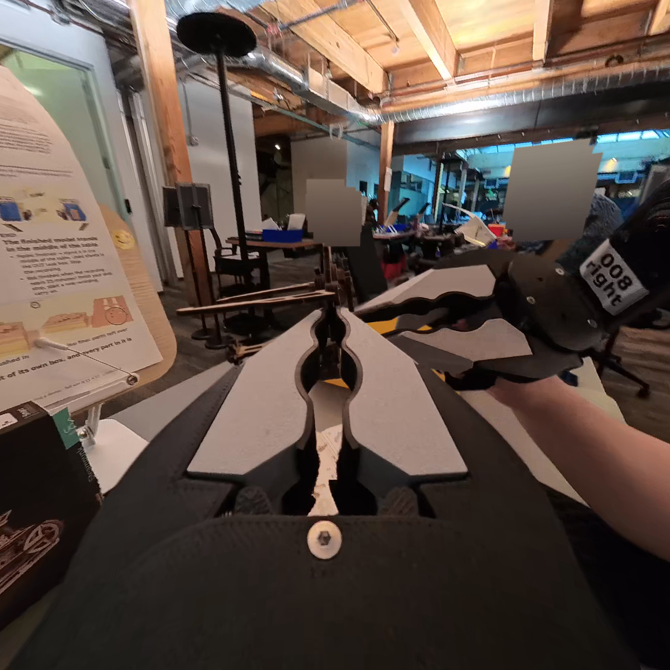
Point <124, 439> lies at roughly 17 inches from the camera.
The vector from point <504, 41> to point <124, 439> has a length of 267 inches.
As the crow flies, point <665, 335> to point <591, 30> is 175 inches.
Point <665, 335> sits 108 inches from the camera.
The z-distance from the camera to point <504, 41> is 177 inches.
